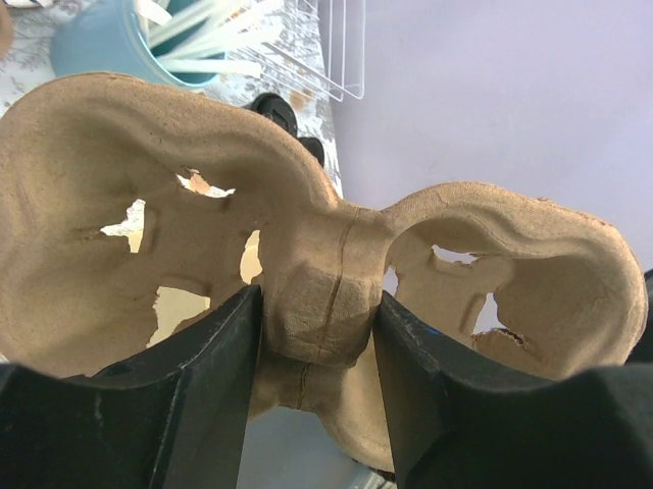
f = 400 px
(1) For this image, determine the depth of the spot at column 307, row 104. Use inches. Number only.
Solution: 30.4
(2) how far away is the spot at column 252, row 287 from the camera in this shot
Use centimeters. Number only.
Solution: 14.0
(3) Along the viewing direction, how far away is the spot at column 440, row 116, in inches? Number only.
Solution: 30.1
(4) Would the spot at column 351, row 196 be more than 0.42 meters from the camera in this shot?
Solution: yes
